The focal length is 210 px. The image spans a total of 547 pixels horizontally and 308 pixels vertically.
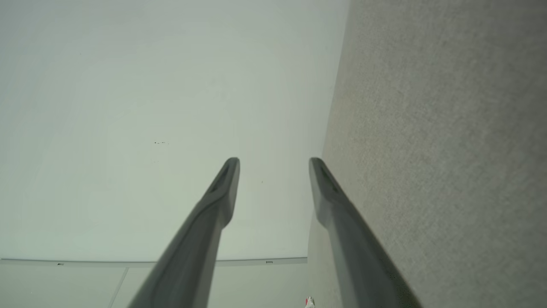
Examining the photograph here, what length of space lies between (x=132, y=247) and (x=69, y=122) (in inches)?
29.54

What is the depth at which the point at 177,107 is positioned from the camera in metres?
0.638

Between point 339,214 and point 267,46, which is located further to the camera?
point 267,46

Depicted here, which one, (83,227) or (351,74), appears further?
(83,227)

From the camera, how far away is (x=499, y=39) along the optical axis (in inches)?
4.17

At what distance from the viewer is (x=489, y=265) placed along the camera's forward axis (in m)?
0.116

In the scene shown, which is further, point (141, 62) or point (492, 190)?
point (141, 62)

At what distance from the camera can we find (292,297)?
103.6 centimetres

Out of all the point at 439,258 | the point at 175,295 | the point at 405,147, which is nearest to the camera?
the point at 175,295

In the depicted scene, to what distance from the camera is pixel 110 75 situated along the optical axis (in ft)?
1.902

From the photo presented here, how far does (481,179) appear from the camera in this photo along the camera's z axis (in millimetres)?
120

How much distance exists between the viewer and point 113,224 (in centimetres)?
97.4

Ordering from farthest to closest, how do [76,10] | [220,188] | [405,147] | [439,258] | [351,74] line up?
[76,10], [351,74], [405,147], [439,258], [220,188]

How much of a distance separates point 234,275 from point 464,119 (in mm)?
1248

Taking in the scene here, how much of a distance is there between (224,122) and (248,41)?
9.83 inches

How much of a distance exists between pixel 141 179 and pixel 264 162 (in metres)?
0.490

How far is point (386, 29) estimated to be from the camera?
0.206m

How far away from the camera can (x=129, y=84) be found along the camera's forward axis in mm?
595

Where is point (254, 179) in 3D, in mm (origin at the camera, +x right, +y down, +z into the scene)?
(-71, 112, 814)

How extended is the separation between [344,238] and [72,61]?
2.655ft

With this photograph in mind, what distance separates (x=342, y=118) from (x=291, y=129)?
352 mm

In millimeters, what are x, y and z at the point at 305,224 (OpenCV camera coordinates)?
(156, 346, 981)

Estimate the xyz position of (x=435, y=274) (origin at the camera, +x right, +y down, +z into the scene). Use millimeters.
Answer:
(127, 97, 156)
